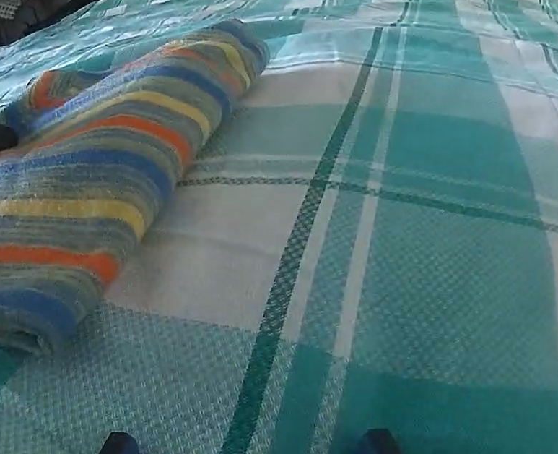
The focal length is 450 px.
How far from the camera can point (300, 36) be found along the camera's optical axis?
37.6 centimetres

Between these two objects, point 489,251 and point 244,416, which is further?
point 489,251

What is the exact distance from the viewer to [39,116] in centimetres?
25.6

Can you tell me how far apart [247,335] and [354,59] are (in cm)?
25.1

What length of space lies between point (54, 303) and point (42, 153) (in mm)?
91

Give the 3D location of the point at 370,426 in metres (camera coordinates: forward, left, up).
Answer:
(0.091, -0.021, -0.044)

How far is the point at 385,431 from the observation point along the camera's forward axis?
8.6cm

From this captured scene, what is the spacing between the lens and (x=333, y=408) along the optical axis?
0.313 feet

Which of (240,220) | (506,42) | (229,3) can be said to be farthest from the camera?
(229,3)

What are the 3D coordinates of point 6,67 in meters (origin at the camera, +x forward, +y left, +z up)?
(0.654, 0.470, 0.315)

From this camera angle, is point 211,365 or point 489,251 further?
point 489,251

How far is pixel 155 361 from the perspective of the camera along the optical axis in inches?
4.24

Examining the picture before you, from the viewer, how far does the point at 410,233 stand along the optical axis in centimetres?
14.6

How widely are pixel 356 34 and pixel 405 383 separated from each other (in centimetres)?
34.1

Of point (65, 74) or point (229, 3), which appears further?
point (229, 3)

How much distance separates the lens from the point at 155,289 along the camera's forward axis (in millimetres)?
129

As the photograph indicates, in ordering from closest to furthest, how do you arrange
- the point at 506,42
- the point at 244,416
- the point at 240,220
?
the point at 244,416, the point at 240,220, the point at 506,42

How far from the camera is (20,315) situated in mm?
111

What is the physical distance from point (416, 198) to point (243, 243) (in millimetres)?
68

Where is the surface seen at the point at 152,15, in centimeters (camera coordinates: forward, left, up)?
(89.3, 26.6, 48.9)

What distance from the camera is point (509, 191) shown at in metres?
0.166

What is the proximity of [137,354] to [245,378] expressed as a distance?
0.100 feet

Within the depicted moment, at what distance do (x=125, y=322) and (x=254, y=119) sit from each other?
14.3 centimetres
